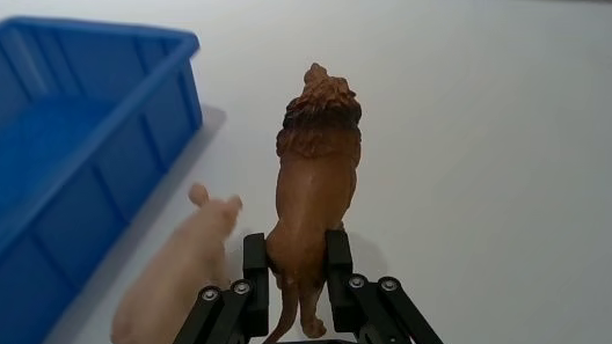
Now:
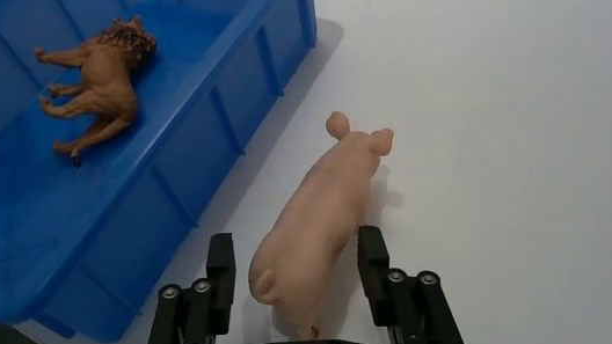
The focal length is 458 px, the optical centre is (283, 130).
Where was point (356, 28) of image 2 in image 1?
[237, 113]
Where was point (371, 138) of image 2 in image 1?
[225, 204]
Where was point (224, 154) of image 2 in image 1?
[109, 226]
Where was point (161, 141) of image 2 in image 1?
[41, 212]
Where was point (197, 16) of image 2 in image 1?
[98, 106]
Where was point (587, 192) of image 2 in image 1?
[410, 238]
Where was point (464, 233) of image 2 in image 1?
hidden
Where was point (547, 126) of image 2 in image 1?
[384, 187]
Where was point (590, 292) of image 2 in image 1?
hidden
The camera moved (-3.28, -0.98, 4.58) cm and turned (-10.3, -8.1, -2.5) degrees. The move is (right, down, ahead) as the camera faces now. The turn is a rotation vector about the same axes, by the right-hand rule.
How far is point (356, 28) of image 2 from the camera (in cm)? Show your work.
In image 1: (237, 113)
Lens distortion: small
Corrected for the turn = (237, 113) rotated by (10.3, 8.1, 2.5) degrees = (304, 29)
Disparity in x = 304 - 356 = -52 px
Pixels from centre = 304 - 283 = 21 px
Depth = (focal length × move right - pixels from centre × move ahead) / disparity = (458 × (-3.28) - 21 × 4.58) / (-52) = (-1502.24 - 96.18) / (-52) = -1598.42 / (-52) = 30.7 cm
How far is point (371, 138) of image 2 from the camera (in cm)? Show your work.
In image 1: (225, 204)
Lens distortion: small
Corrected for the turn = (225, 204) rotated by (10.3, 8.1, 2.5) degrees = (289, 120)
Disparity in x = 289 - 371 = -82 px
Pixels from centre = 289 - 283 = 6 px
Depth = (focal length × move right - pixels from centre × move ahead) / disparity = (458 × (-3.28) - 6 × 4.58) / (-82) = (-1502.24 - 27.48) / (-82) = -1529.72 / (-82) = 18.7 cm
